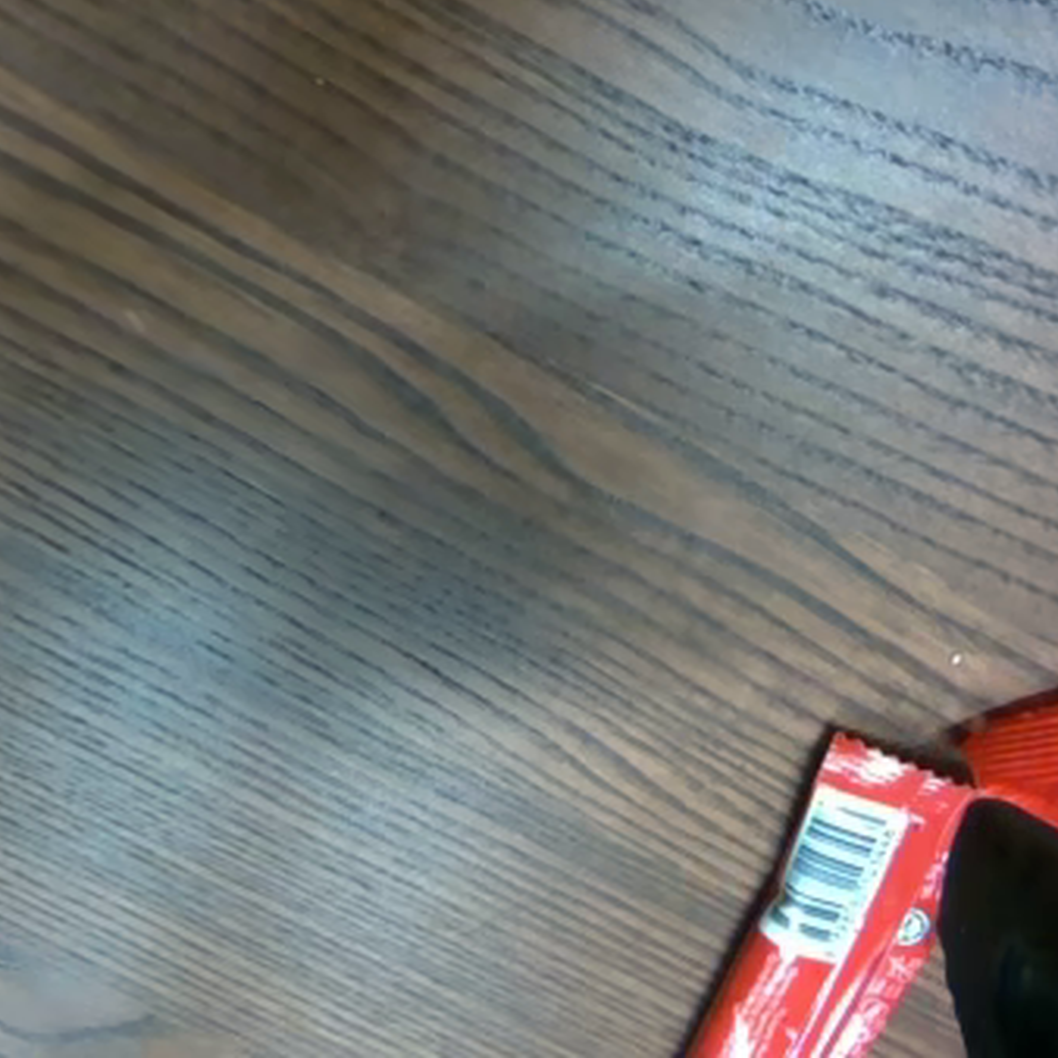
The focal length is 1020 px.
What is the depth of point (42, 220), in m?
0.16
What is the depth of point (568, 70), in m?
0.14
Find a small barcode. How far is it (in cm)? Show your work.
Position in the image: (846, 840)
Opposite edges: (790, 858), (875, 892)
Size in the image = √((875 − 790)² + (892 − 858)²) = 92 px
True size ≈ 1.7 cm
Depth = focal length × true size / size in the image = 1020 × 1.7 / 92 = 18.8 cm
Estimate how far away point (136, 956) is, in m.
0.21
